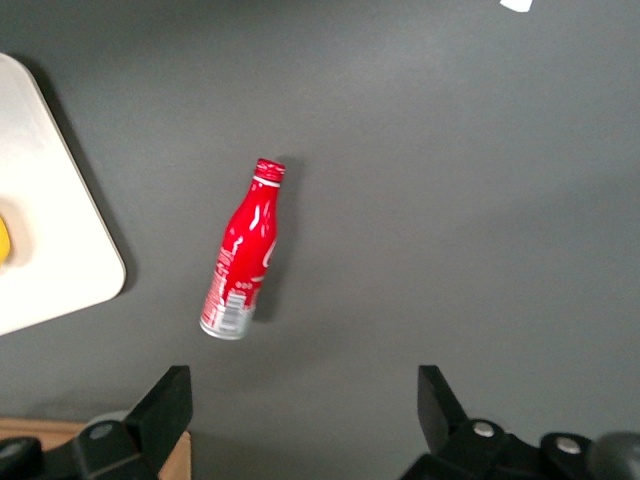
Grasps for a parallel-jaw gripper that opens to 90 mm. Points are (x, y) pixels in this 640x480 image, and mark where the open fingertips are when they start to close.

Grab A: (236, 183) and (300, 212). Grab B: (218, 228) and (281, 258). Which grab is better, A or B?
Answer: B

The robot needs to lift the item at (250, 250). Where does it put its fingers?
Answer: [[215, 237], [282, 258]]

